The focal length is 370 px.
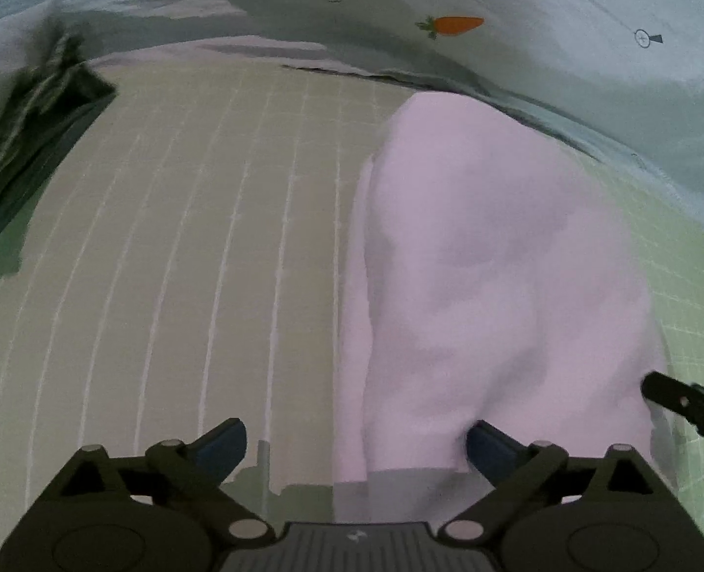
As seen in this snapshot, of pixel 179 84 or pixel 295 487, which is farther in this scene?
pixel 179 84

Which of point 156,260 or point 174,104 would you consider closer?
point 156,260

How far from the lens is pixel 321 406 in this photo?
19.6cm

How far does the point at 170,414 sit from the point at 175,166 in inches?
7.86

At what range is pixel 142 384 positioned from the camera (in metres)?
0.180

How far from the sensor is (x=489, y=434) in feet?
0.358

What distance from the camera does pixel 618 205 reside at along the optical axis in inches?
15.61

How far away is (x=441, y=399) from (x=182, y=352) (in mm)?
150

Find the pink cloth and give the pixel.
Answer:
[494,284]

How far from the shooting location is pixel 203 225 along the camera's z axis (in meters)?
0.243

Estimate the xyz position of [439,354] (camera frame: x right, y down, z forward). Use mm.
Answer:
(32, 25, 130)

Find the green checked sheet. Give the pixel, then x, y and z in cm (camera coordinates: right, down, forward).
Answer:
(170, 274), at (-11.9, -1.0, 21.9)

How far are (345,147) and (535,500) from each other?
0.309 metres

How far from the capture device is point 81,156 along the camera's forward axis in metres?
0.258

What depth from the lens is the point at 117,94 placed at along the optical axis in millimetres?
312

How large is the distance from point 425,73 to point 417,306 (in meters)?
0.390

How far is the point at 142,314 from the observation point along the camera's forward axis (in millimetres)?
201

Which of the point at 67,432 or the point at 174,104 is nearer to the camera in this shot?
the point at 67,432

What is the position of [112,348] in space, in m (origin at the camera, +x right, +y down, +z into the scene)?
(-0.147, 0.034, 0.185)
